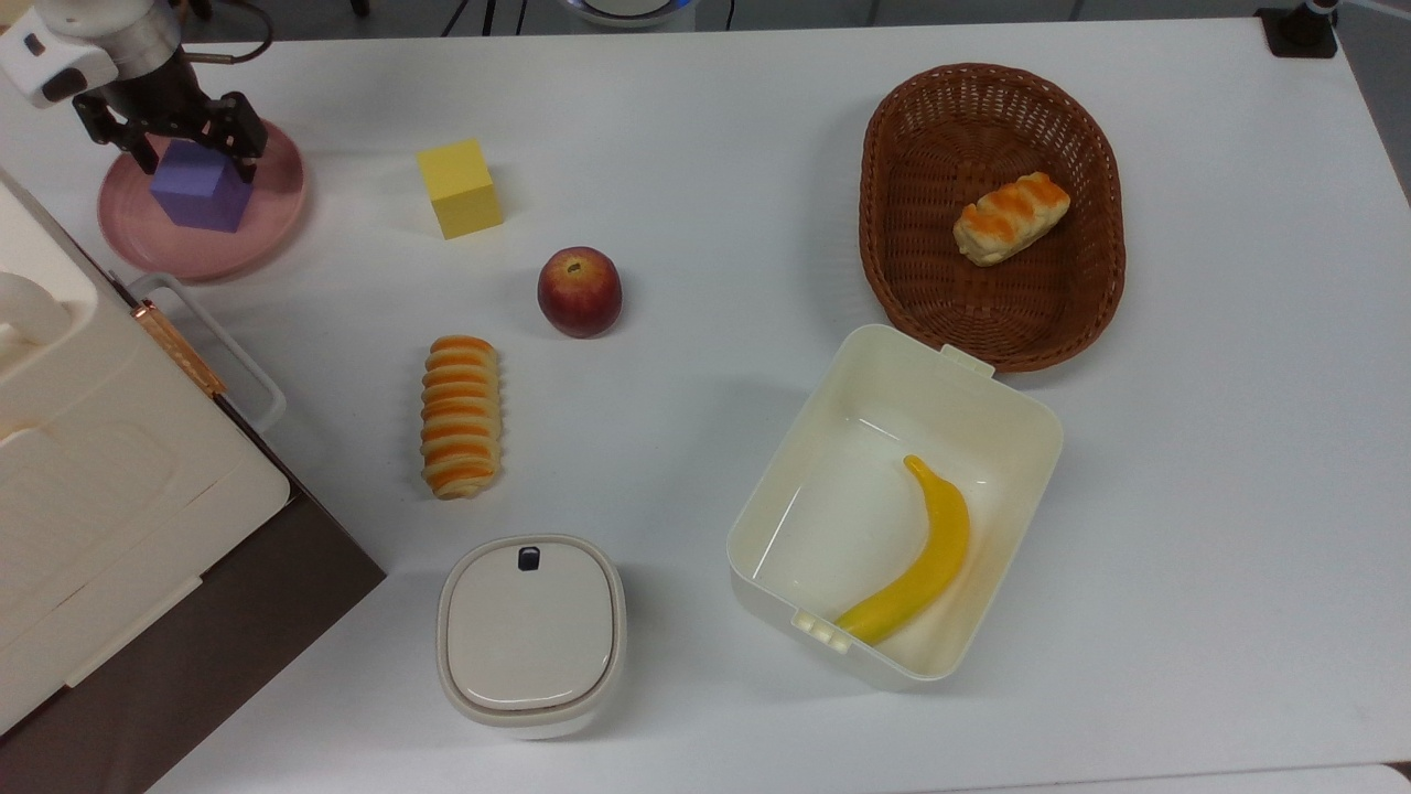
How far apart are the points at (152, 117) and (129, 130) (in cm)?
6.6
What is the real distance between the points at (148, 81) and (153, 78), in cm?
0.5
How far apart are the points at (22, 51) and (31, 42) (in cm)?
0.9
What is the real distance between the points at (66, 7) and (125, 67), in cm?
6.1
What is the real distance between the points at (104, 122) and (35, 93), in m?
0.16
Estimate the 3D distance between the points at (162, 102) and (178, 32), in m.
0.06
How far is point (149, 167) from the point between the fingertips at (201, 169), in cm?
4.4
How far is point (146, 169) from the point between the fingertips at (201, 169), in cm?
4.7
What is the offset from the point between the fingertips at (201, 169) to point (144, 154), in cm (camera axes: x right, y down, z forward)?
-4.0, -0.8, -2.4
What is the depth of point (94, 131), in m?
0.88
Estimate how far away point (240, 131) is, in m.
0.87
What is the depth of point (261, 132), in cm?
89.9
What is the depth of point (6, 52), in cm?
73.8
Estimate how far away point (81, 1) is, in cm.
70.2
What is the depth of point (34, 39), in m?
0.74
